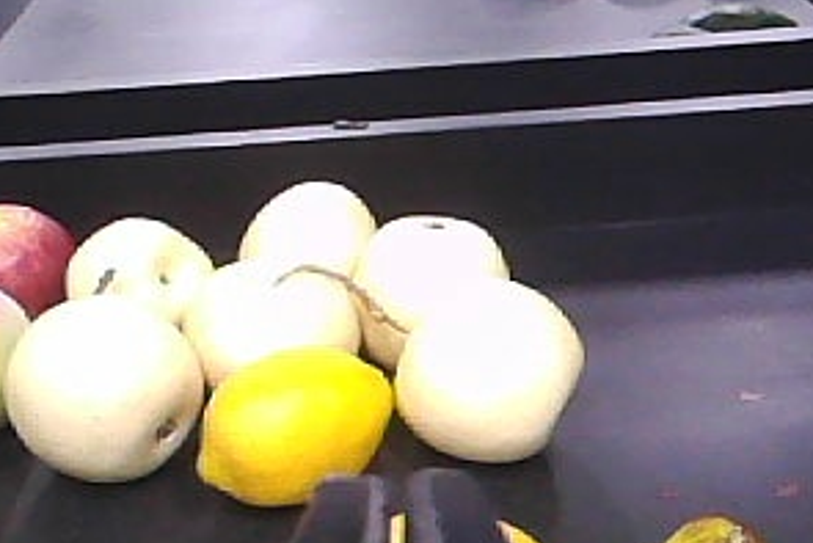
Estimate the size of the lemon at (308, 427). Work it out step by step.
Actual size ≈ 7.9 cm
Endpoints: (202, 427), (384, 427)
Size in pixels = 384 − 202 = 182 px
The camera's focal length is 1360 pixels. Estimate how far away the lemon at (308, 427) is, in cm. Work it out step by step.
Distance = focal length × actual size / size in pixels = 1360 × 7.9 / 182 = 59.0 cm
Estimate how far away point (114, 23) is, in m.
1.317
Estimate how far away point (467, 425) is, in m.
0.589
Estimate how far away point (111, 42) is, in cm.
125.9
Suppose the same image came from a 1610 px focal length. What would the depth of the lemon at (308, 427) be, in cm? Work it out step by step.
Distance = focal length × actual size / size in pixels = 1610 × 7.9 / 182 = 69.9 cm
